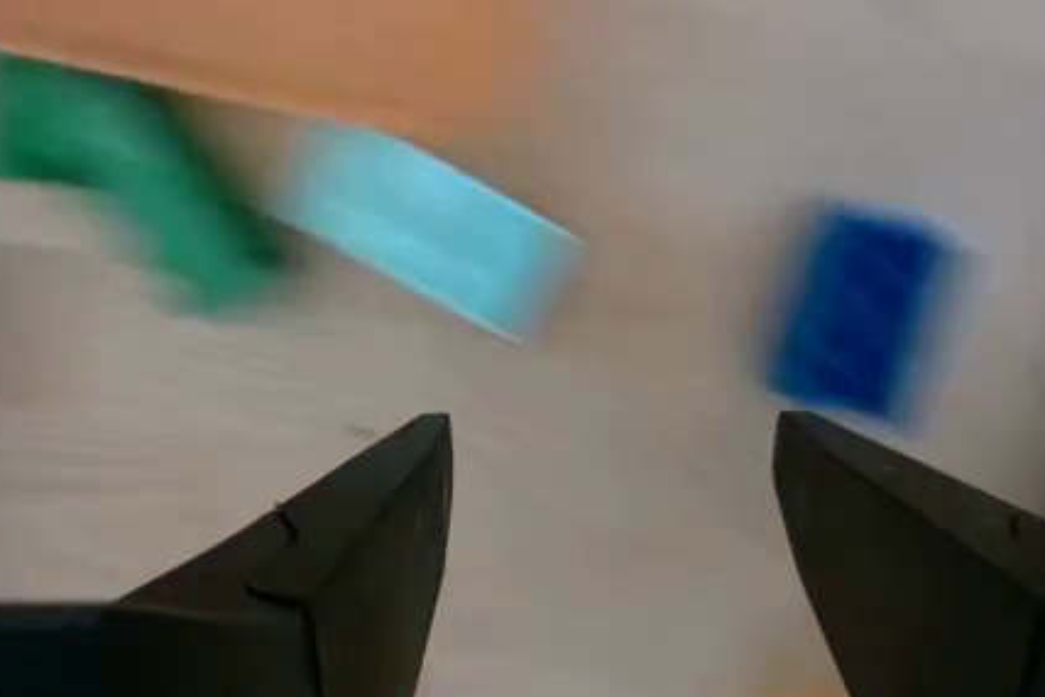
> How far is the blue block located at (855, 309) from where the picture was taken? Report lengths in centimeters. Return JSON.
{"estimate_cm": 19.8}
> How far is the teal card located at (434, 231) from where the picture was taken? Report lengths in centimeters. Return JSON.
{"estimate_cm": 20.3}
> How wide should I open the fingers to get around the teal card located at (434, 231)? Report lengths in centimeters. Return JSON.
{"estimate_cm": 3.3}
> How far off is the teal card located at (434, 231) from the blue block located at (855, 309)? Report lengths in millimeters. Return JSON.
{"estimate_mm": 109}
